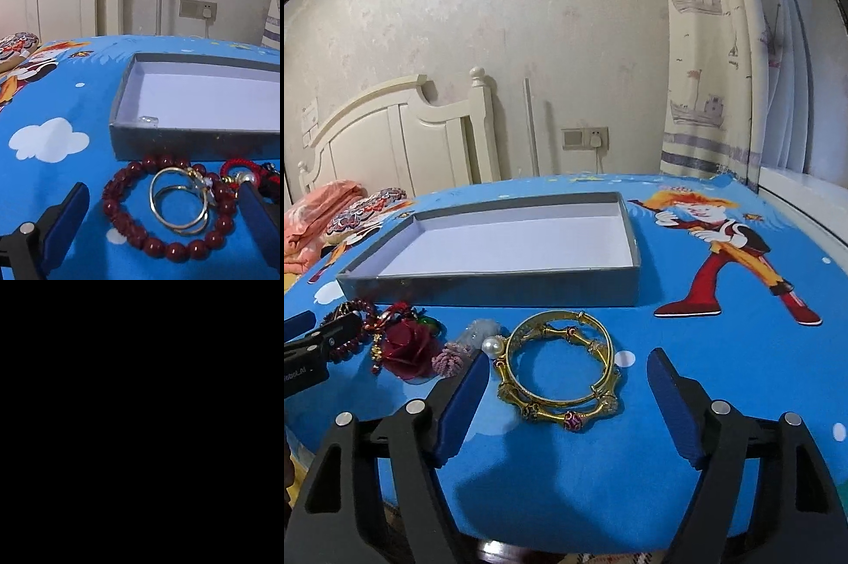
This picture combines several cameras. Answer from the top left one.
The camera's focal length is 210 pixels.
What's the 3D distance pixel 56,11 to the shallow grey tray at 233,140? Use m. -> 1.050 m
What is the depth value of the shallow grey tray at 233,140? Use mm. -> 141 mm
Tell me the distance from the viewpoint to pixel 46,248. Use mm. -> 67 mm
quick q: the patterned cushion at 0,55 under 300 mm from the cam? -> No
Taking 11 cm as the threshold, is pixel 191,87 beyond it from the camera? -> Yes
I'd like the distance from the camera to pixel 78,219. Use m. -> 0.102 m
